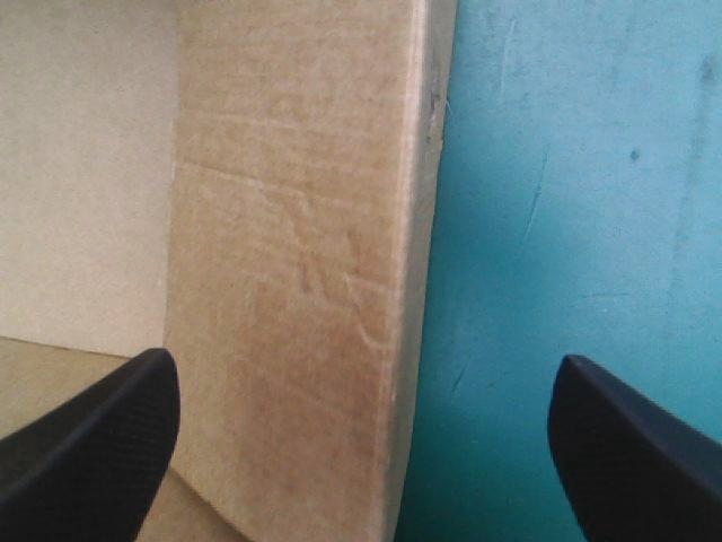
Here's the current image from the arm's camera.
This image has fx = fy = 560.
i need the depth for point column 558, row 260
Answer in cm.
approx. 22.0 centimeters
Quick one: depth of point column 132, row 438? Answer in cm.
approx. 10.0 centimeters
Which is the more faraway one, point column 460, row 445 or point column 32, row 431?
point column 460, row 445
which is deeper point column 108, row 186 or point column 149, row 451
point column 108, row 186
How far is point column 423, row 356 from me, looking through this camera? Answer in cm.
approx. 23.7 centimeters
